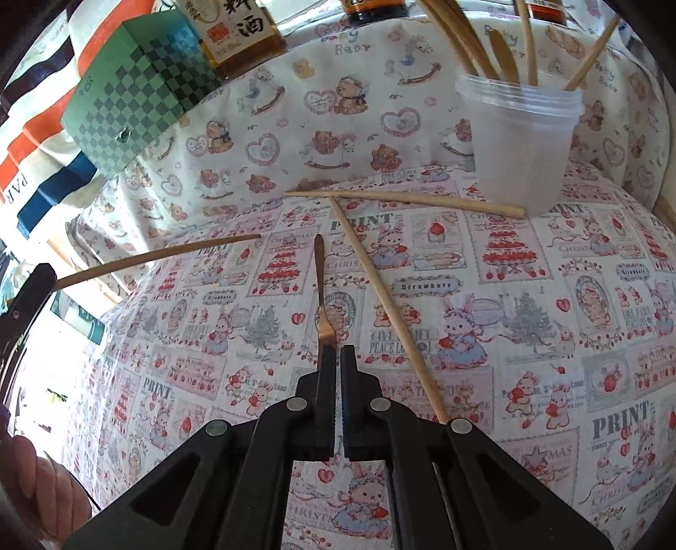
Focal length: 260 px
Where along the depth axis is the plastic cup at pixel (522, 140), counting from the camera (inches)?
approximately 4.4 inches
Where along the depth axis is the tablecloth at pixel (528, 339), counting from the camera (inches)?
approximately 4.5 inches
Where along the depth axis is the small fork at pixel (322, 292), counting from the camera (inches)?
approximately 7.1 inches
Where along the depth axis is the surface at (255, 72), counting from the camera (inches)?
approximately 6.2 inches
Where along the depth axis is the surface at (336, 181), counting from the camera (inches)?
approximately 9.9 inches
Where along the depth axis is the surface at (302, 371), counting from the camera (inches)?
approximately 6.0 inches
